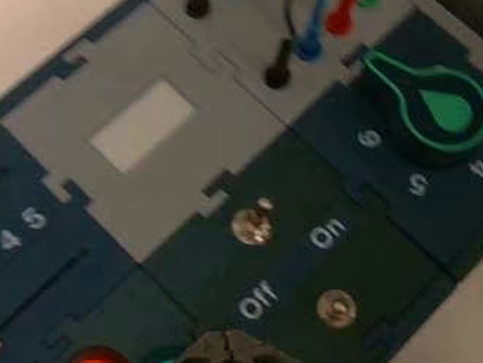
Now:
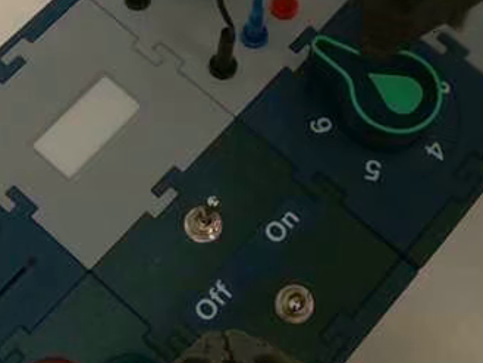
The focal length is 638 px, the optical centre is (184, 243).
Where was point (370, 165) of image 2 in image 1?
[416, 179]
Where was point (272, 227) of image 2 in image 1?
[318, 233]
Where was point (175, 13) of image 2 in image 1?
[232, 24]
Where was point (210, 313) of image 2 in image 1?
[255, 313]
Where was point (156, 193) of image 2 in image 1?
[206, 193]
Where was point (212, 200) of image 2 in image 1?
[263, 203]
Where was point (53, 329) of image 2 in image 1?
[101, 319]
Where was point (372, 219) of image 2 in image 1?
[415, 232]
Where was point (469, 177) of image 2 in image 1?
out of view
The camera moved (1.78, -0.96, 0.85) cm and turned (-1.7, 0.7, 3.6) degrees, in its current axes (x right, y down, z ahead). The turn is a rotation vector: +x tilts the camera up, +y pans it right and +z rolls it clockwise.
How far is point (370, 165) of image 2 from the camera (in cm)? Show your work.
Match in image 1: (416, 179)
Lens distortion: small
Without the rotation = (416, 179) rotated by (1.7, -0.7, -3.6) degrees = (403, 146)
Shift in x = 403 - 370 = 33 px
Pixels from centre = 403 - 184 = 219 px
Depth = (focal length * move right - pixels from centre * move ahead) / shift = (638 * 1.78 - 219 * 0.85) / 33 = (1135.64 - 186.15) / 33 = 949.49 / 33 = 28.8 cm
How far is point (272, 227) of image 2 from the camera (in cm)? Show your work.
Match in image 1: (318, 233)
Lens distortion: small
Without the rotation = (318, 233) rotated by (1.7, -0.7, -3.6) degrees = (309, 206)
Shift in x = 309 - 272 = 37 px
Pixels from centre = 309 - 184 = 125 px
Depth = (focal length * move right - pixels from centre * move ahead) / shift = (638 * 1.78 - 125 * 0.85) / 37 = (1135.64 - 106.25) / 37 = 1029.39 / 37 = 27.8 cm
